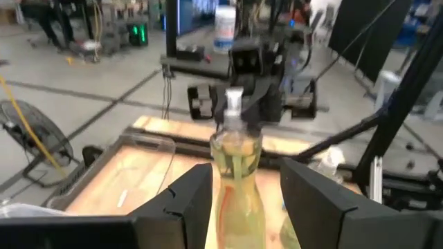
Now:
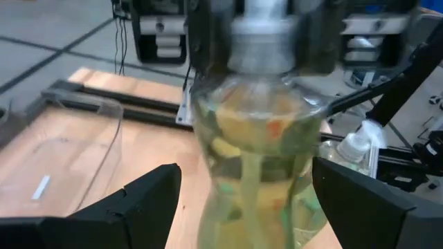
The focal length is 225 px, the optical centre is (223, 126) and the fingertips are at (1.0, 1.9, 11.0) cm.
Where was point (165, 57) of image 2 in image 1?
[204, 116]
